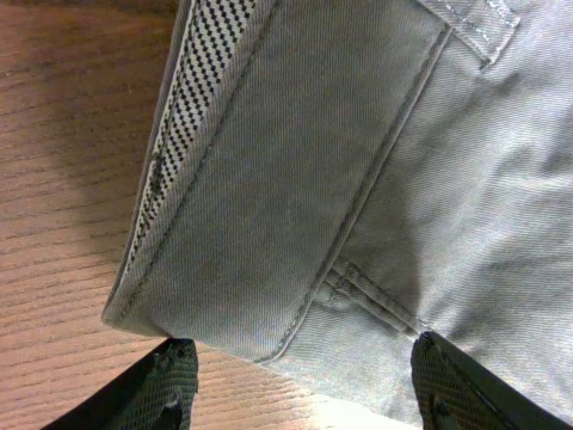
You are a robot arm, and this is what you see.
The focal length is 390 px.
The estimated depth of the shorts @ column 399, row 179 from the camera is 4.1 in.
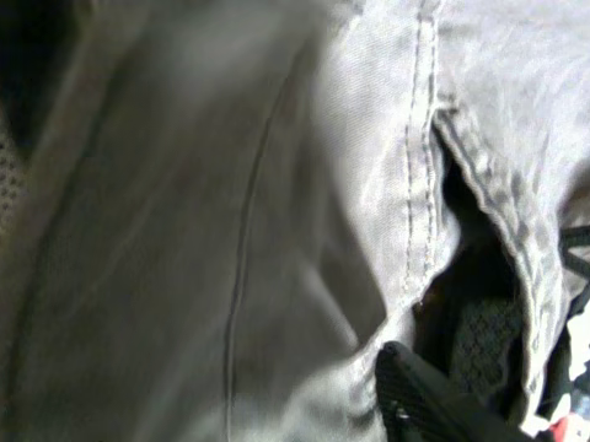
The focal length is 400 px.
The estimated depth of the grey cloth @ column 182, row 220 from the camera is 3.7 in.
